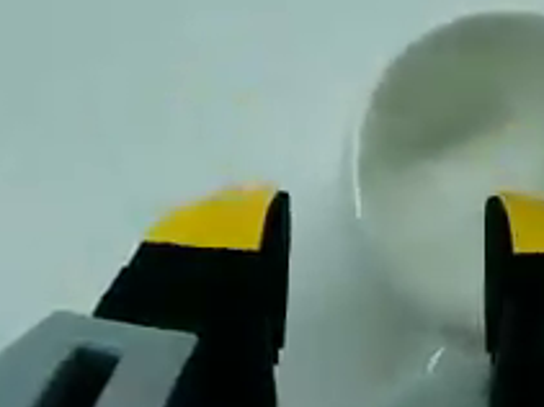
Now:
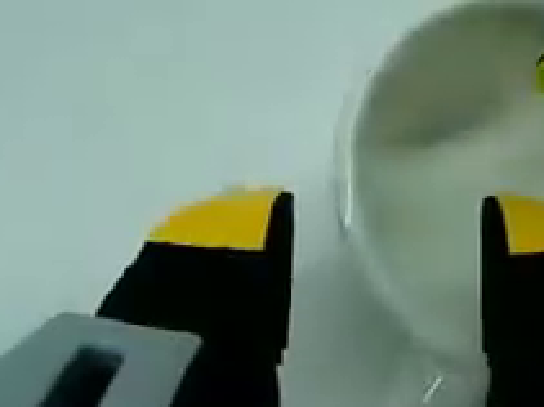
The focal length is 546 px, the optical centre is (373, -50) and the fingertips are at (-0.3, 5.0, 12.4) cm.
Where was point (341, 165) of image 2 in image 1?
[349, 165]
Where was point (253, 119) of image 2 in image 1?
[265, 128]
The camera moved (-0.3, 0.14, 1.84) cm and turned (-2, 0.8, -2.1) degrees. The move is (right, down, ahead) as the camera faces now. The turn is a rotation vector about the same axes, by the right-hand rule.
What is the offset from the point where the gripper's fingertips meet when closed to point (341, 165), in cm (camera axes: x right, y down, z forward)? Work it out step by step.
Same point in image 1: (349, 165)
Lens distortion: too large to triangulate
Depth ~ 12.7 cm
Right of the camera ~ -0.8 cm
Down from the camera ~ 5.3 cm
From the fingertips = (right, down, depth) - fingertips = (-0.8, 5.3, 12.7) - (-0.3, 5.0, 12.4) = (-0.5, 0.3, 0.3) cm
Between the fingers? yes
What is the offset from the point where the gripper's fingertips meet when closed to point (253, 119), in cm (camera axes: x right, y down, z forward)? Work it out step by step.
Same point in image 1: (265, 128)
Lens distortion: too large to triangulate
Depth ~ 17.8 cm
Right of the camera ~ -4.1 cm
Down from the camera ~ 5.8 cm
From the fingertips = (right, down, depth) - fingertips = (-4.1, 5.8, 17.8) - (-0.3, 5.0, 12.4) = (-3.8, 0.8, 5.4) cm
Between the fingers? no
